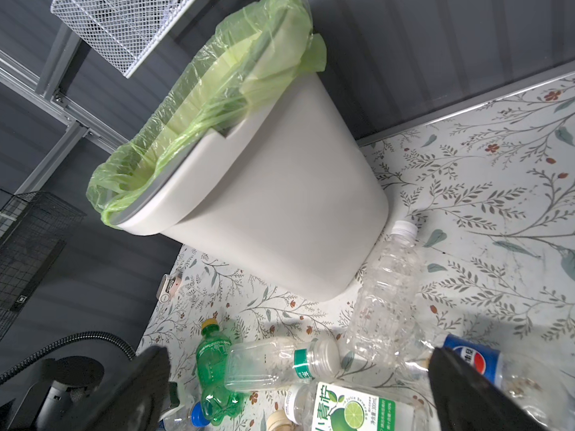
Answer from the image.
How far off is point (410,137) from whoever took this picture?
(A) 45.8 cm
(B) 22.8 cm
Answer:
A
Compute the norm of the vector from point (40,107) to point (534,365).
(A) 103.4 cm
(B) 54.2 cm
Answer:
A
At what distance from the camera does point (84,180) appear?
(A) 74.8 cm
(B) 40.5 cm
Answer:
A
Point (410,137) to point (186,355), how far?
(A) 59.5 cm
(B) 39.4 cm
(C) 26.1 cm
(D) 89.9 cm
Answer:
A
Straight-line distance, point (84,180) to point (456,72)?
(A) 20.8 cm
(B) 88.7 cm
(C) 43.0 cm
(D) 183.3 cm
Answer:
B
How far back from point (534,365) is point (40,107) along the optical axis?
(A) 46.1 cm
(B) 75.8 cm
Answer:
A
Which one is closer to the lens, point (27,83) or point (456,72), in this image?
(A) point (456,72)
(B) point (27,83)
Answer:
A
